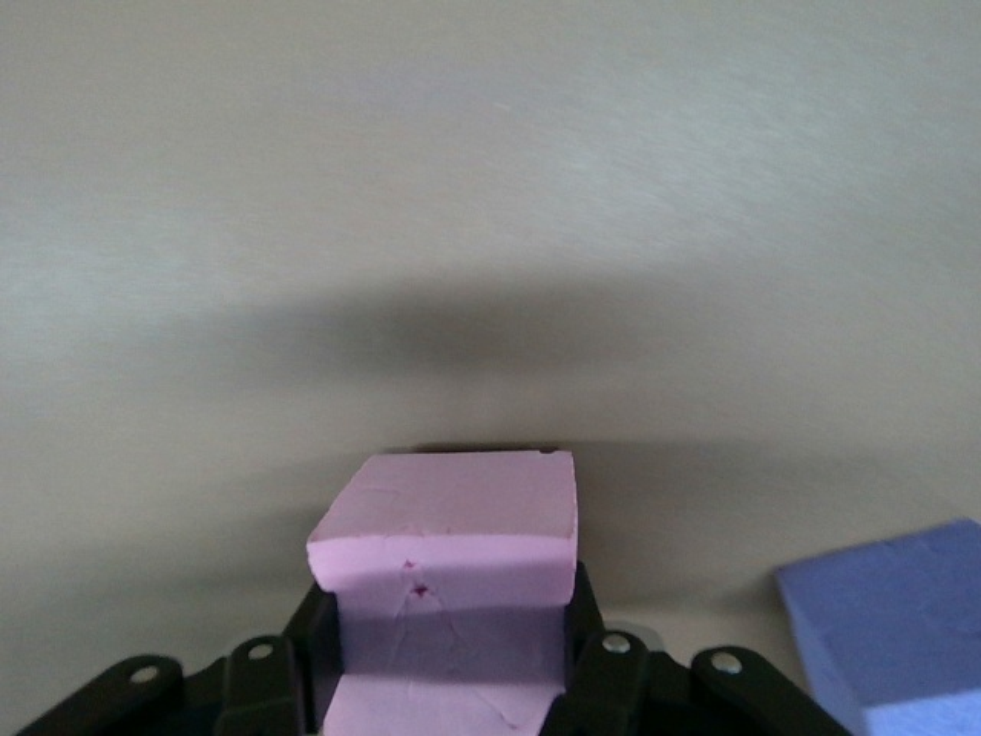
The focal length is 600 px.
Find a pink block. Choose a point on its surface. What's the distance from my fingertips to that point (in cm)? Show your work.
Where the fingertips would meet: pixel (455, 586), depth: about 16.4 cm
Pink block: pixel (445, 552), depth: about 13.0 cm
Forward = object depth - fingertip depth = 13.0 - 16.4 = -3.4 cm
Right of the fingertips: about 0.0 cm
Down from the fingertips: about -2.0 cm
Straight-line distance = sqrt(forward^2 + right^2 + down^2) = sqrt((-3.4)^2 + 0.0^2 + (-2.0)^2) = 3.9 cm
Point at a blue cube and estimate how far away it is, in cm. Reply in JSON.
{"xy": [883, 612], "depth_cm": 16.0}
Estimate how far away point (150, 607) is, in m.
0.229
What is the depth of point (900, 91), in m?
0.160
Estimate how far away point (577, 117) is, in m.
0.172
